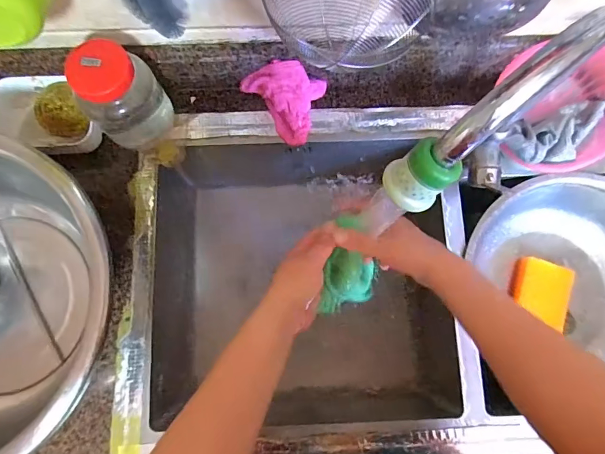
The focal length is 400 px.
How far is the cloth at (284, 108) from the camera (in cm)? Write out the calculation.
Endpoints: (250, 73), (306, 141)
True size: about 12.7 cm
Size in the image = sqrt((306 - 250)^2 + (141 - 73)^2) = 88 px
Depth = focal length * true size / size in the image = 400 * 12.7 / 88 = 57.7 cm
